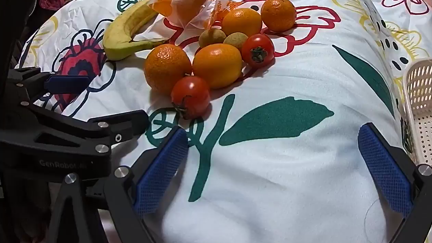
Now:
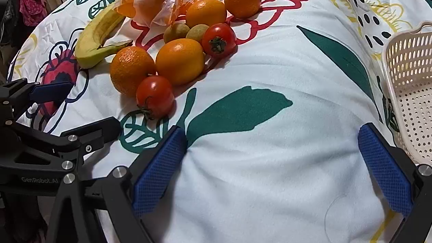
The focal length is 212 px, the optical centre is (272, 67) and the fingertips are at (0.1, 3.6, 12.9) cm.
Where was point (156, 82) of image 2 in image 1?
[195, 83]
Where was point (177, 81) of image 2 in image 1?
[214, 84]
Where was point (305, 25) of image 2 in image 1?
[340, 45]
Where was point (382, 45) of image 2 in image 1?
[400, 70]
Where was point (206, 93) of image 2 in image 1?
[245, 99]
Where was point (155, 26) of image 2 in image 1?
[191, 28]
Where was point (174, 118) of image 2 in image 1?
[210, 120]
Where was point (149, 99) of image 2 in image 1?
[187, 98]
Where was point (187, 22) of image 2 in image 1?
[223, 28]
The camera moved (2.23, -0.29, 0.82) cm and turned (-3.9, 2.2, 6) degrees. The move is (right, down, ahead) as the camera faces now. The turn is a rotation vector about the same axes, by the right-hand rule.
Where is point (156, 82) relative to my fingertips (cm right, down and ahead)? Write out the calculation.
Match in image 1: (195, 83)
Lens distortion: too large to triangulate
Depth by eye ≈ 12.7 cm
Right of the camera ≈ -7.8 cm
Down from the camera ≈ 1.1 cm
Offset = (right, down, depth) - fingertips = (-7.8, 1.1, 12.7) - (0.1, 3.6, 12.9) = (-7.9, -2.5, -0.2) cm
Is that point where the fingertips would close? no
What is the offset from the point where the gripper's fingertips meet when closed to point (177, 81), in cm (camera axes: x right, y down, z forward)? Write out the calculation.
Match in image 1: (214, 84)
Lens distortion: too large to triangulate
Depth by eye ≈ 14.7 cm
Right of the camera ≈ -7.1 cm
Down from the camera ≈ 1.1 cm
Offset = (right, down, depth) - fingertips = (-7.1, 1.1, 14.7) - (0.1, 3.6, 12.9) = (-7.2, -2.5, 1.8) cm
Is that point where the fingertips would close? no
